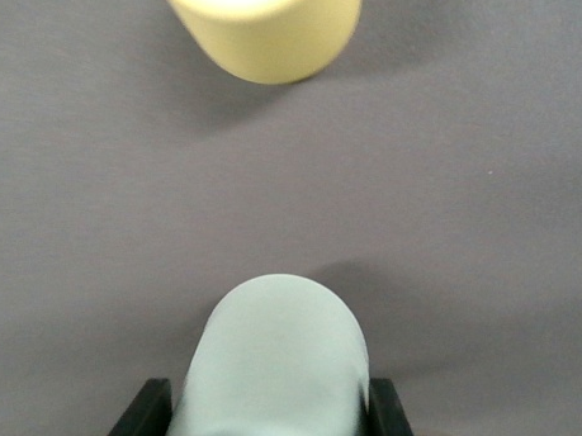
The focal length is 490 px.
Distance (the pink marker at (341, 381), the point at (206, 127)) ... pink marker not found
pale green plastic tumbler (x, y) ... (269, 417)
